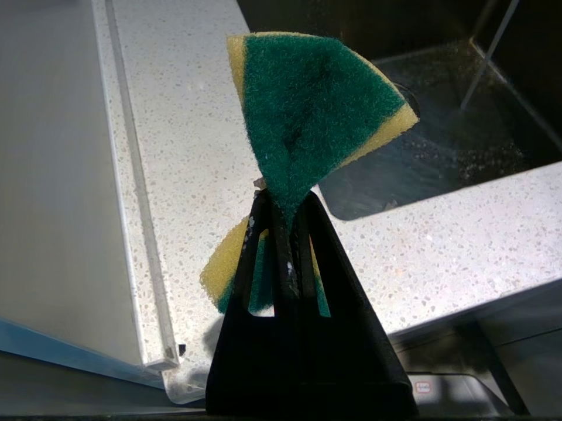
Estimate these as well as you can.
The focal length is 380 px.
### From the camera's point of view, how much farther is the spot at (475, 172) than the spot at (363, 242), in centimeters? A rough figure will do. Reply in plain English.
The front-to-back separation from the spot at (363, 242) back to the spot at (475, 172) is 32 centimetres.

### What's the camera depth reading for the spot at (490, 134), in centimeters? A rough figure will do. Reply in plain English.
From where the picture was taken, the spot at (490, 134) is about 69 centimetres away.

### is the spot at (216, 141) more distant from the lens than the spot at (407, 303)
Yes.

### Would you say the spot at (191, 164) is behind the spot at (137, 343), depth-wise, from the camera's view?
Yes.

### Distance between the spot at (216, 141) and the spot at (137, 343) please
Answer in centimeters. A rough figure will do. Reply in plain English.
From the spot at (216, 141) to the spot at (137, 343) it is 20 centimetres.

